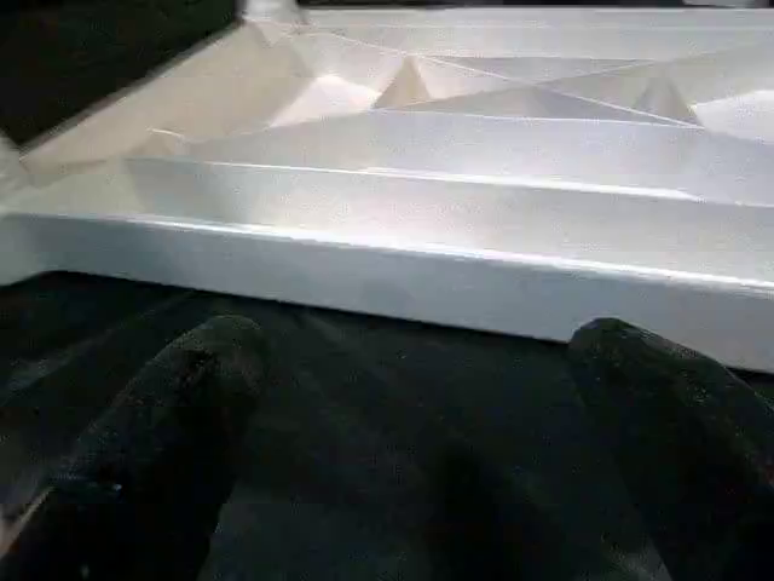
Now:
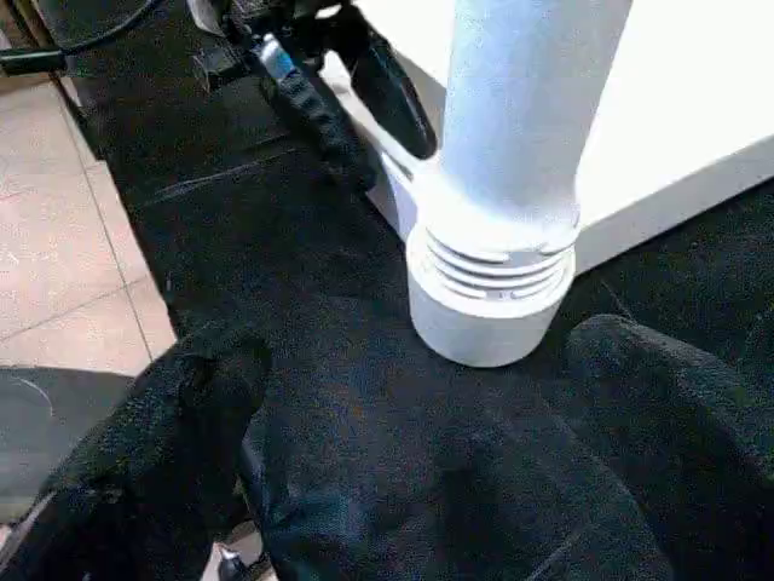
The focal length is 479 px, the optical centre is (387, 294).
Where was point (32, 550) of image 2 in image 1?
on the gripper
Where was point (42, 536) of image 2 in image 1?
on the gripper
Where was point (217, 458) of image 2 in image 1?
on the gripper
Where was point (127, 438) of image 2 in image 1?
on the gripper
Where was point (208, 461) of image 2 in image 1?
on the gripper
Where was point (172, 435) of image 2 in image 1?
on the gripper
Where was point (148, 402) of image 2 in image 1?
on the gripper
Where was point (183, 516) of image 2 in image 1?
on the gripper
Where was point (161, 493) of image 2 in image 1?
on the gripper
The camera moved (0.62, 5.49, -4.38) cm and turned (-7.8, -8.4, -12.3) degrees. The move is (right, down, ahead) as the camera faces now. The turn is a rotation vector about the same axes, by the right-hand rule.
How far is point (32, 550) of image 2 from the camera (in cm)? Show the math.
Same point in image 1: it moves with the camera, so can't triangulate
Depth by eye ~ 5.1 cm
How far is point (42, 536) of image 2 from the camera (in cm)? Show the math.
Same point in image 1: it moves with the camera, so can't triangulate
Depth by eye ~ 5.2 cm
